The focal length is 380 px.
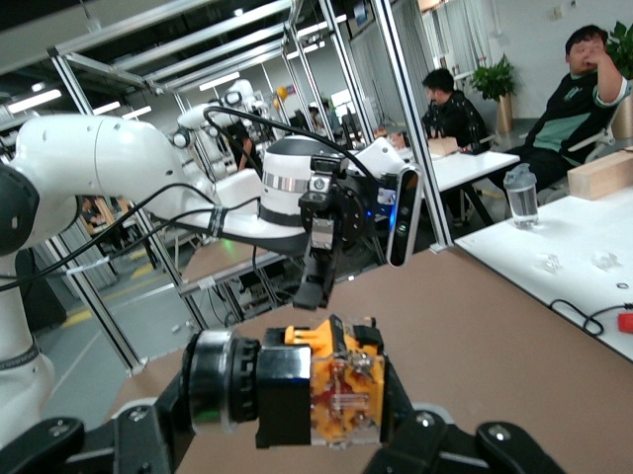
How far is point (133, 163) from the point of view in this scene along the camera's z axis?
0.441 meters

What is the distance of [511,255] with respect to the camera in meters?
1.142

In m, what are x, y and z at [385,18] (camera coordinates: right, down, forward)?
(0.190, -0.632, 1.087)

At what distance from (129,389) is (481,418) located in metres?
1.005

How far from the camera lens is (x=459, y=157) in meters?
2.393

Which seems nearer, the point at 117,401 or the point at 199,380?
the point at 199,380

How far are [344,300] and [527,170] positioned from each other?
734 millimetres

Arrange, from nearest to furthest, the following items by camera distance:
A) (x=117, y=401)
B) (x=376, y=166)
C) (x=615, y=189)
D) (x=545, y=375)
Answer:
(x=376, y=166) < (x=545, y=375) < (x=117, y=401) < (x=615, y=189)

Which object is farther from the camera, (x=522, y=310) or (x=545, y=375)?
(x=522, y=310)

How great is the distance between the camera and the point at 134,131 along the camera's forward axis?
1.473 feet

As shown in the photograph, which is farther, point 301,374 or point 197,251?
point 197,251

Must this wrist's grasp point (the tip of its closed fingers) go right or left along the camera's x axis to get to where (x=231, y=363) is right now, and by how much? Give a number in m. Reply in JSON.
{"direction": "left", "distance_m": 0.018}

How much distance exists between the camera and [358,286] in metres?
1.276

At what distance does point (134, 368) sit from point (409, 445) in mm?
1376

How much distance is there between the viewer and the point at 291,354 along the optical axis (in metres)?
0.125

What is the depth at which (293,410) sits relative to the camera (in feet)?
0.401

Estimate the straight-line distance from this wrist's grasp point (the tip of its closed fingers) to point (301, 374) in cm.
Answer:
4.6

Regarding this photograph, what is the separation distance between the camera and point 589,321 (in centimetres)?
80.4

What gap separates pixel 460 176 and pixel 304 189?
1836mm

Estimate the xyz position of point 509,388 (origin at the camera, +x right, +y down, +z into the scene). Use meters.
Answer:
(0.362, 0.285, 0.719)

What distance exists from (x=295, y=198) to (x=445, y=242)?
102.4 centimetres

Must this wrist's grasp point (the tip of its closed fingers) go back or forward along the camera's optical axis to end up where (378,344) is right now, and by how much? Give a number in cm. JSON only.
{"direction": "back", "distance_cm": 3.2}

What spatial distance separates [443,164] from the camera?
235.2cm

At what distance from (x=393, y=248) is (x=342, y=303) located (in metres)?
0.843

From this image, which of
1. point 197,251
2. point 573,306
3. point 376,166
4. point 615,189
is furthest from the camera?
point 197,251

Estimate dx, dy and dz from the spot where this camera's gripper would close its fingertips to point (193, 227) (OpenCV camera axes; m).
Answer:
(-0.142, -0.073, 0.301)

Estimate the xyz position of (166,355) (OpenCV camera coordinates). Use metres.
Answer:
(-0.513, 0.393, 1.284)
